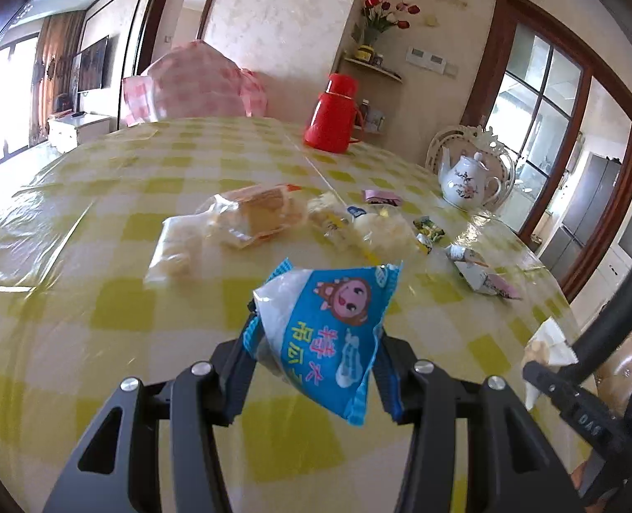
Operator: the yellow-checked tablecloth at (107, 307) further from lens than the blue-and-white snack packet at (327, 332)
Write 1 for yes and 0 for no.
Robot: 1
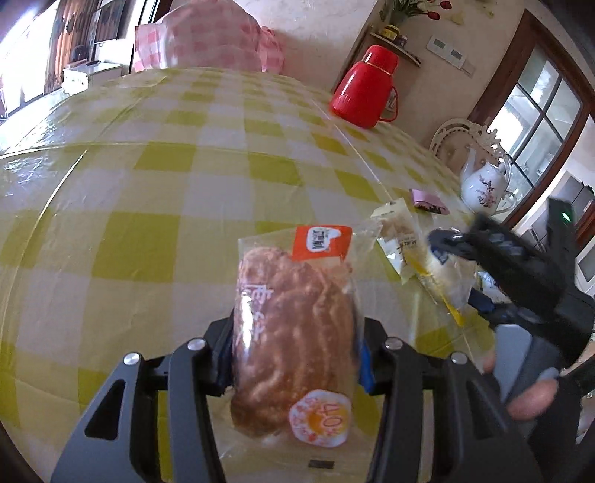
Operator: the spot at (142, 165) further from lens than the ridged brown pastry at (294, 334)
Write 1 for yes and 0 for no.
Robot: 1
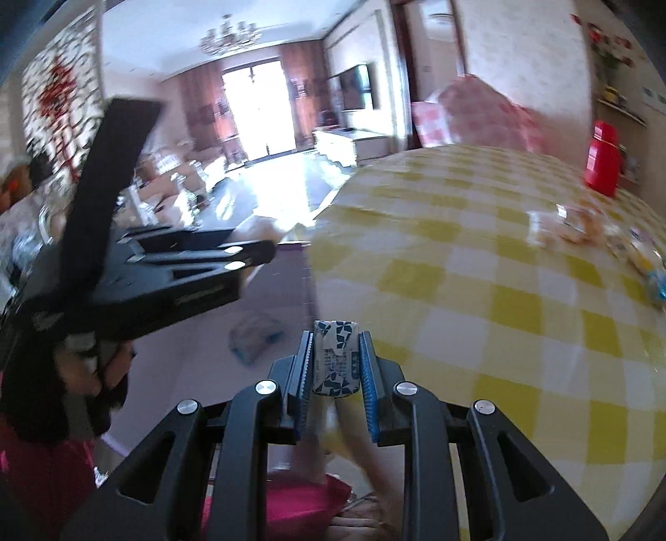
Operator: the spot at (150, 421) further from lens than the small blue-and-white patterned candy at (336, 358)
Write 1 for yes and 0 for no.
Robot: 1
